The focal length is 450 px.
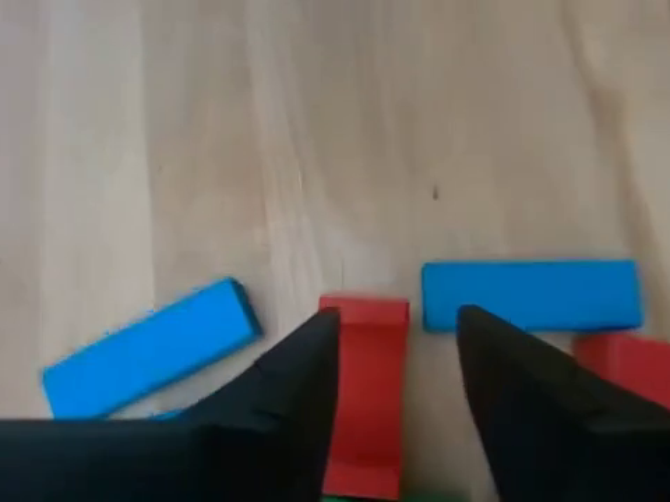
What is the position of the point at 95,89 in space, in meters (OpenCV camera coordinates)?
(-0.108, -0.073, 0.209)

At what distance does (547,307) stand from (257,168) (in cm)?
12.7

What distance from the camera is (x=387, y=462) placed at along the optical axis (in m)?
0.14

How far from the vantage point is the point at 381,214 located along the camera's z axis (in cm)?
18.4

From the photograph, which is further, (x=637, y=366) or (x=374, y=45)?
(x=374, y=45)

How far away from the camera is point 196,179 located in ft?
0.64

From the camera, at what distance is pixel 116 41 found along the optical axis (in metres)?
0.21

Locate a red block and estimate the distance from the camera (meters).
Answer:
[365, 384], 0.152 meters

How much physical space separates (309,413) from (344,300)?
8.4cm

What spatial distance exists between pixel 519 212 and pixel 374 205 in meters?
0.06

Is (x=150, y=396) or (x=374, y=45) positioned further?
(x=374, y=45)

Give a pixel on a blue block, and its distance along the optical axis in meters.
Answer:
(531, 296), 0.156 meters

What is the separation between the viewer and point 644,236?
0.17m

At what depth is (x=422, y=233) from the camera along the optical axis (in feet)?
0.59

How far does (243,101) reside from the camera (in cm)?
20.1

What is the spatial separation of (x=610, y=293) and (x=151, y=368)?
0.17 m

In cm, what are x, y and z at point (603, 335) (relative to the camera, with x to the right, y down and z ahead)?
(9.1, 2.9, 14.7)

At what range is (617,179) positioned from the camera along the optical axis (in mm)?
179

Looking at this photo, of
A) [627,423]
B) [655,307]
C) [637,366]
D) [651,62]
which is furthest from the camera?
[651,62]
